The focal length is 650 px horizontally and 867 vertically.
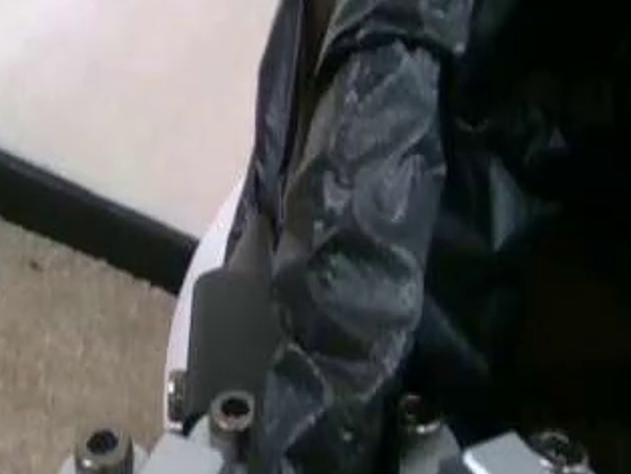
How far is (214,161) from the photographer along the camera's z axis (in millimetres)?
547

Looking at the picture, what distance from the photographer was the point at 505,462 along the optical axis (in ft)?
0.280

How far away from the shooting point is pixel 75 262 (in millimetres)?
560

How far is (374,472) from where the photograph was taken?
0.294 ft

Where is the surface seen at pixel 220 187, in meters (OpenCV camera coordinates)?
(-0.082, -0.032, 0.557)

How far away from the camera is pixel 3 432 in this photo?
1.435 feet

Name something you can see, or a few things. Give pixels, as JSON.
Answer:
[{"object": "bag", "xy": [362, 229]}, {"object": "white bin", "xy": [179, 340]}]

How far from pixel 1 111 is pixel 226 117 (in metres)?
0.184

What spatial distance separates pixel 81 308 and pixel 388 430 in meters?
0.492

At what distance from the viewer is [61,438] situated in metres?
0.460

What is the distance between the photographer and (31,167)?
1.737 feet

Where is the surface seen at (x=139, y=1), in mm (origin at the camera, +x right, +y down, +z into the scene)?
(-130, -132, 475)

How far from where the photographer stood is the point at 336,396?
0.088 meters
